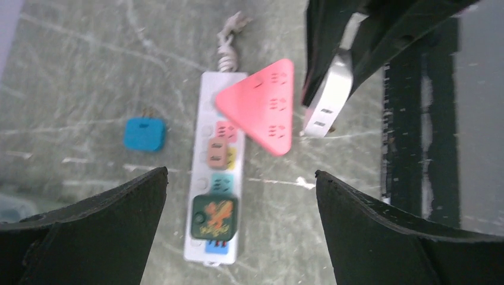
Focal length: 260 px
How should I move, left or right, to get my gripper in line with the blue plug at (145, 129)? Going by the photo, left.
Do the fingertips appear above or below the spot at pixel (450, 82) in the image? The fingertips appear below the spot at pixel (450, 82) in the image.
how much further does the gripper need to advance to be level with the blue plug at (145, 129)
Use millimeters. Approximately 211 millimeters.
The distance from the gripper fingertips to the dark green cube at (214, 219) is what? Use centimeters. approx 20.2 centimeters
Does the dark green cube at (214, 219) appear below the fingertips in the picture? Yes.
